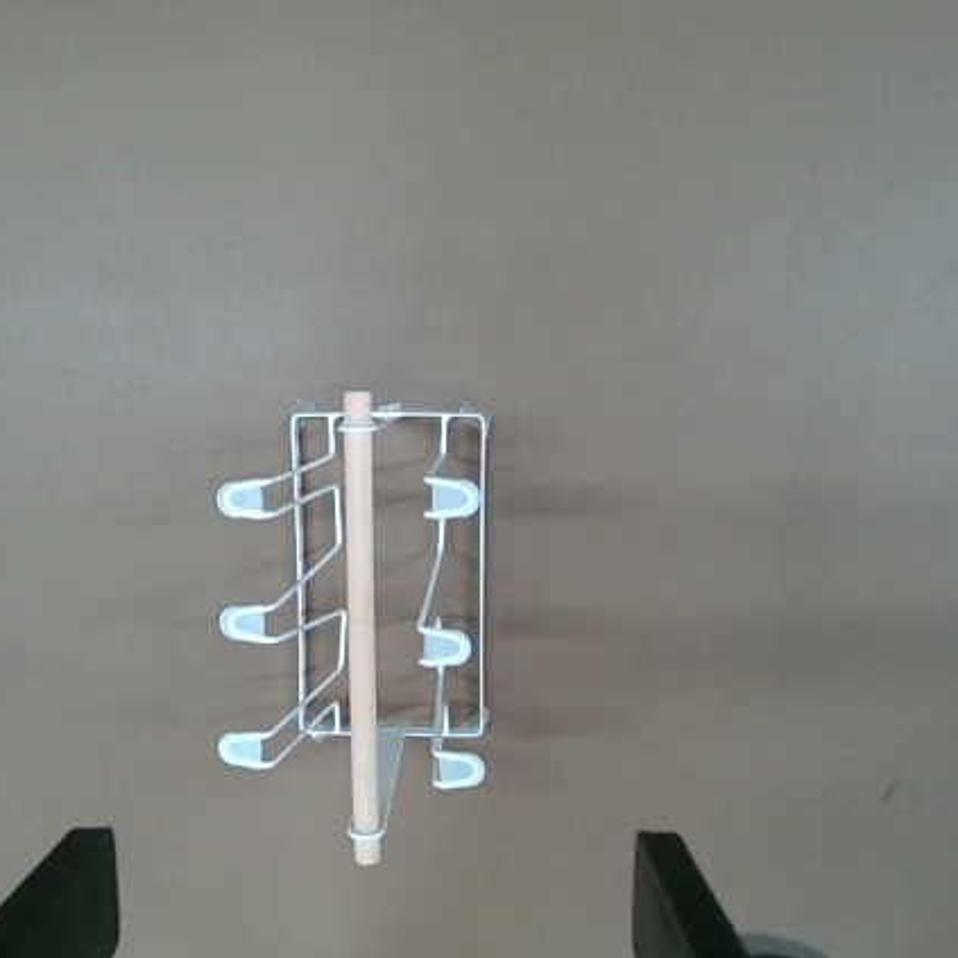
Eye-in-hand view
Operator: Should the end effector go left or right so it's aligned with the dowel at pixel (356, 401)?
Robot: Left
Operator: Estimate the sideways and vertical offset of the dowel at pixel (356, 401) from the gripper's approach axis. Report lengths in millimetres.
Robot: Left: 26 mm; up: 112 mm
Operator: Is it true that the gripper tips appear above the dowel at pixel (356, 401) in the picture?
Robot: No
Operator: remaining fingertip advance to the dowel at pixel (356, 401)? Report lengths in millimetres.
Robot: 275 mm
